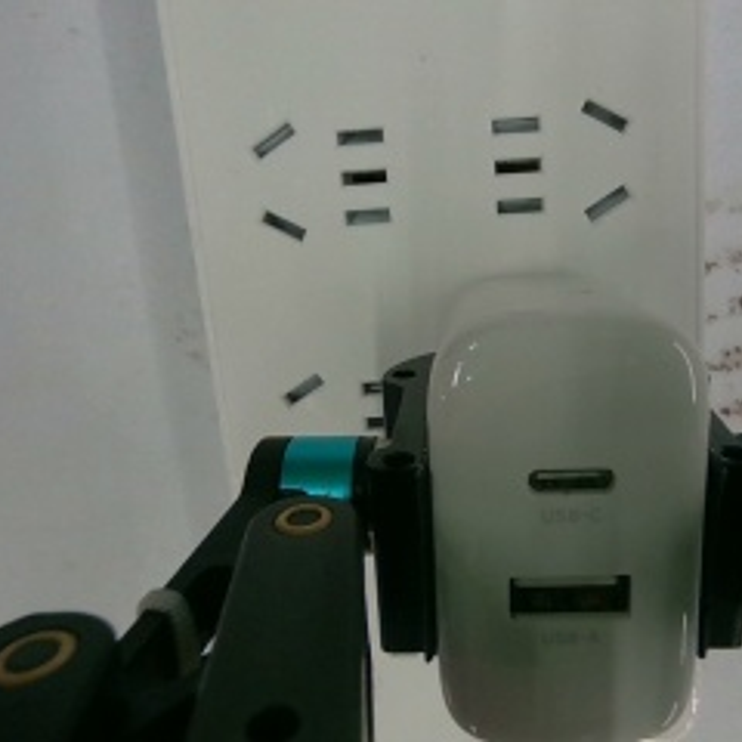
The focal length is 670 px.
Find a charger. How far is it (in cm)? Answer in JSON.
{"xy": [570, 527], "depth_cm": 7.8}
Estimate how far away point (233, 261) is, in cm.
11.3
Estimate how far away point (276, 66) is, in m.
0.106
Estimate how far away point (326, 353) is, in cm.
11.7
